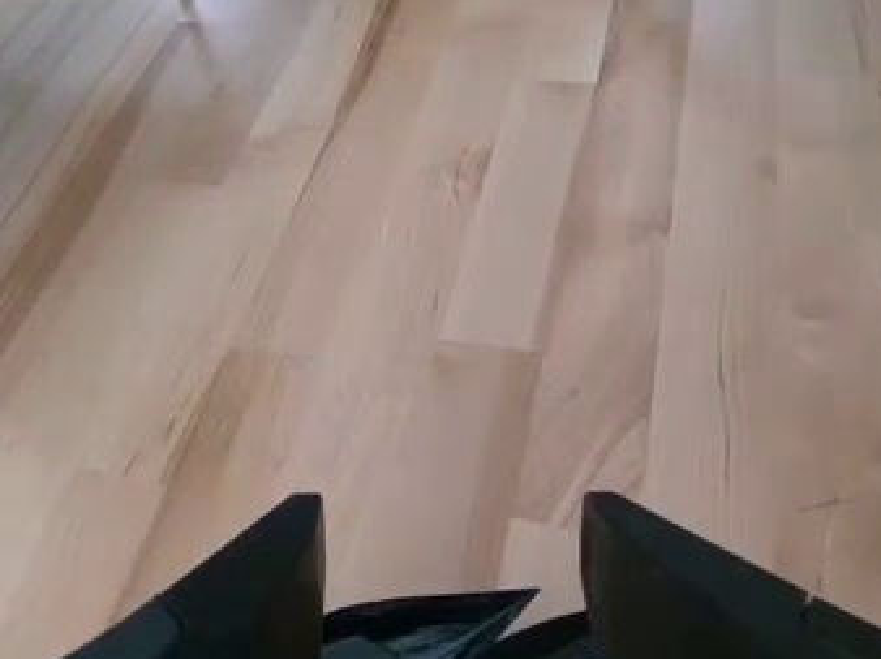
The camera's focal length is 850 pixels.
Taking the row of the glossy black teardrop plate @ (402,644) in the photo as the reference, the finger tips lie above it.
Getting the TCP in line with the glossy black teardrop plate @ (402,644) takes 0.004 m left and 0.124 m down.
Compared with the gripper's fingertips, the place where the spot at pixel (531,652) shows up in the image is lower.
